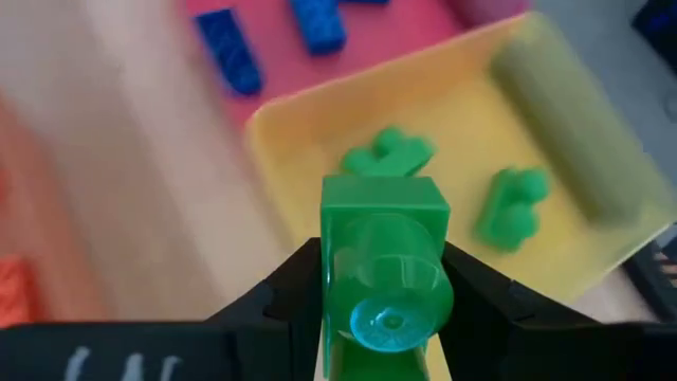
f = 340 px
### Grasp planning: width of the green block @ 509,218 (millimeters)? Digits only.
38

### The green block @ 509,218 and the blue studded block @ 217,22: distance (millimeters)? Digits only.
250

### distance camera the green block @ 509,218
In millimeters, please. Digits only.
242

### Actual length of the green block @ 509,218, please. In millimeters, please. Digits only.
63

